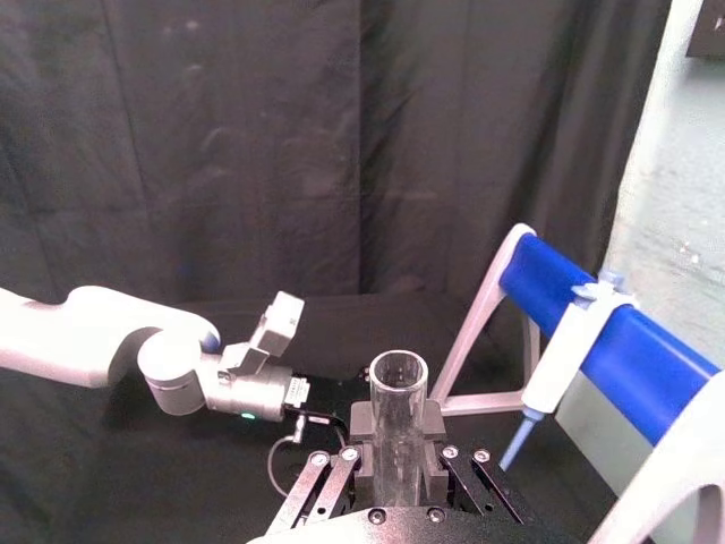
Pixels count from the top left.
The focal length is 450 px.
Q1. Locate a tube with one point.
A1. (398, 436)

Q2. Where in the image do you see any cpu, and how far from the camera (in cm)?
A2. I don't see the cpu anywhere in the frame.

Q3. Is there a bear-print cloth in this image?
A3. No

